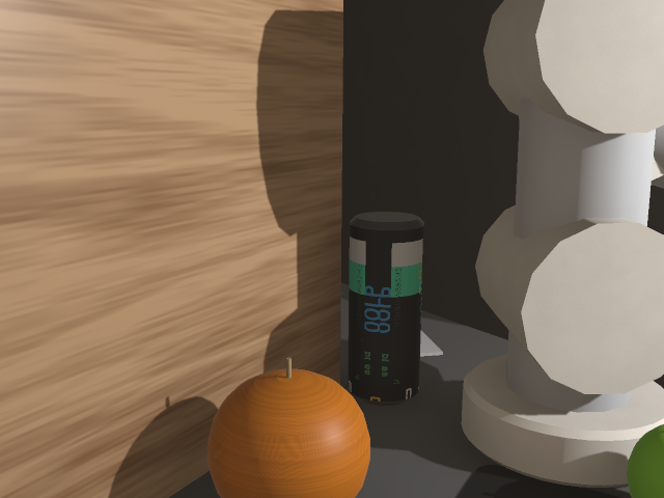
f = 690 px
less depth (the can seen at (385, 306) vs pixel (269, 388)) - Pixel (269, 388).
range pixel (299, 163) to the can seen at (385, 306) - 11 cm.
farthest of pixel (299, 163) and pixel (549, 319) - Pixel (299, 163).
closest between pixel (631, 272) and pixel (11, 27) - Pixel (11, 27).
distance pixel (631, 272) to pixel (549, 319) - 5 cm.
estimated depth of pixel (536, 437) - 39 cm.
